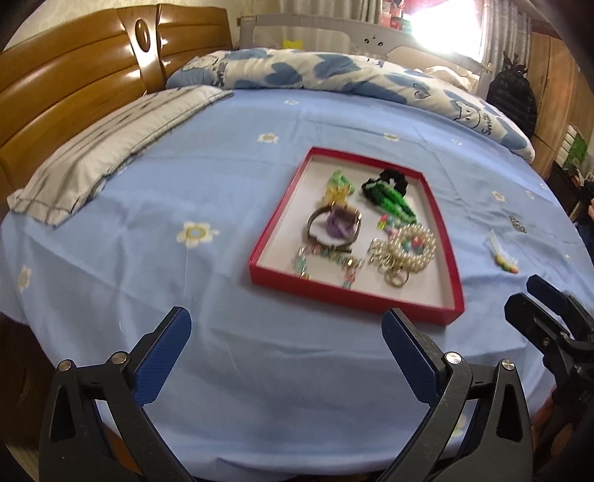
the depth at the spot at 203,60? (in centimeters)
Approx. 74.0 centimeters
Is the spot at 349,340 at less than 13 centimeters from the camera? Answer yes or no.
No
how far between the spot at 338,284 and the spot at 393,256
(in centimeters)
Approx. 7.5 centimeters
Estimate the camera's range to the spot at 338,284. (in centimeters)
Approx. 21.6 centimeters
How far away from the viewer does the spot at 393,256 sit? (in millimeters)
Approx. 235 millimeters
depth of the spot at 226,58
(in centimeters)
Approx. 74.8 centimeters
